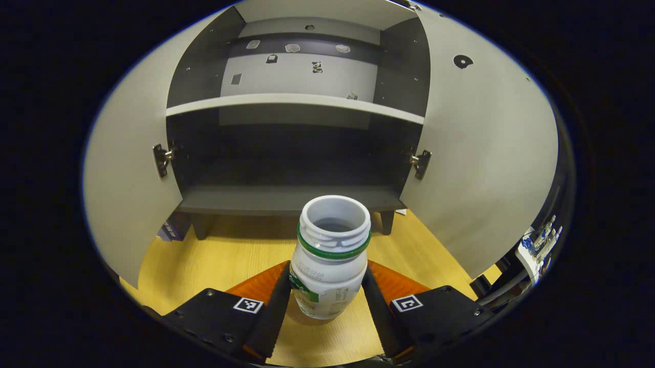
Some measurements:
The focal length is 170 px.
### I want to know how far the spot at pixel column 282, row 121 is from the camera.
17.9 in

### Who's farther from the camera here, the spot at pixel column 355, row 171 or the spot at pixel column 419, row 157?
the spot at pixel column 355, row 171

### Let me know the depth of the spot at pixel column 206, row 244.
11.0 in

### Depth ordering question: the spot at pixel column 409, row 298 in front of the spot at pixel column 338, row 65 relative to the camera?
yes

### Determine whether the spot at pixel column 268, row 252 is located at a distance greater than 5.9 in from the camera.
yes

### Distance of the spot at pixel column 338, row 65 relative to the spot at pixel column 409, row 298?
23.3 in

